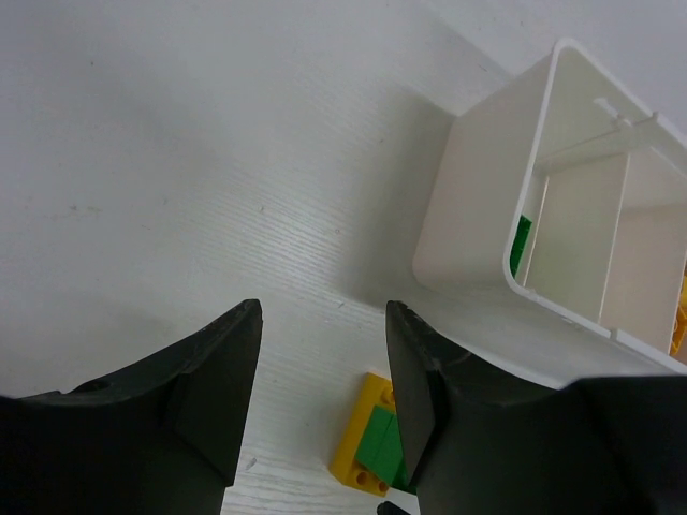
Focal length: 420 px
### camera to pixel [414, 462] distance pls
approx. 4.0 in

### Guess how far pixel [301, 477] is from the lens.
approx. 9.5 in

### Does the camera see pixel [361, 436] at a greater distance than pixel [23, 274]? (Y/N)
Y

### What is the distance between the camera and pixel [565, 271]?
approx. 11.5 in

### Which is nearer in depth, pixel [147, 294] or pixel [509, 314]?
pixel [147, 294]

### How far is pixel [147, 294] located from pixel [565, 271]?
approx. 10.5 in

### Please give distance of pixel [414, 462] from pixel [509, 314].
approx. 8.0 in

